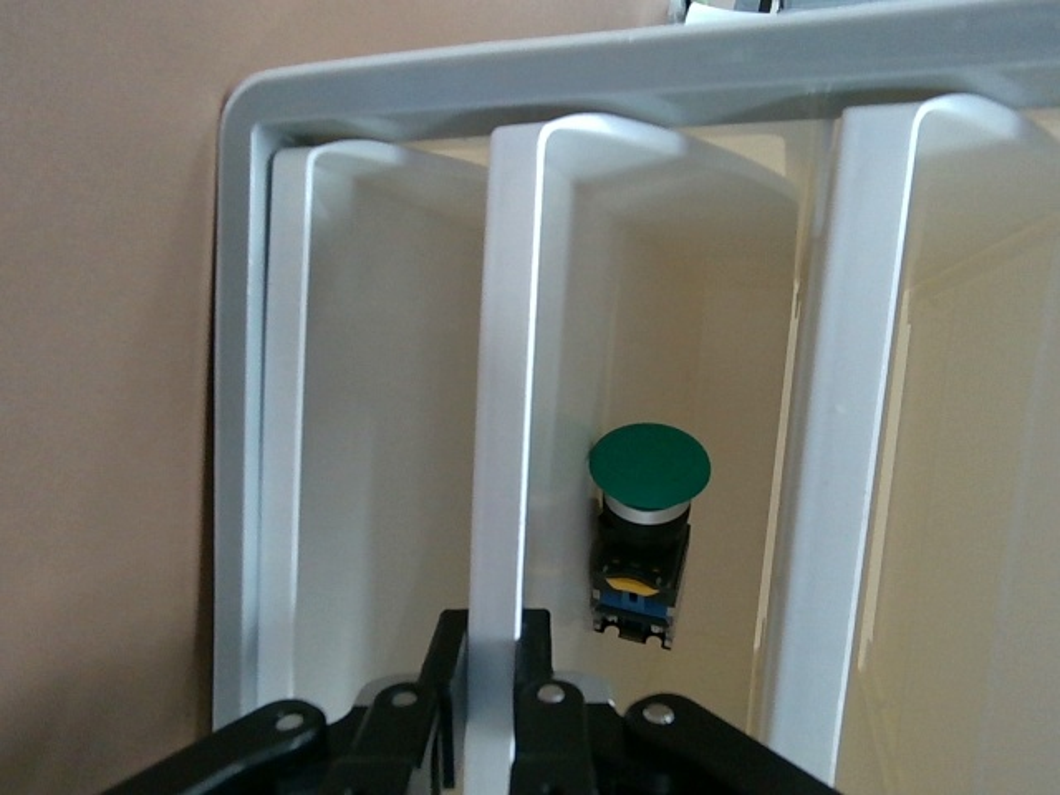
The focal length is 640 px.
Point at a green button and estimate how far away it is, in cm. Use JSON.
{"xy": [646, 464], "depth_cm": 20.5}
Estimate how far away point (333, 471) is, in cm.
17.9
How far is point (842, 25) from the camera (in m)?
0.106
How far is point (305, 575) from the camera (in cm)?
17.1
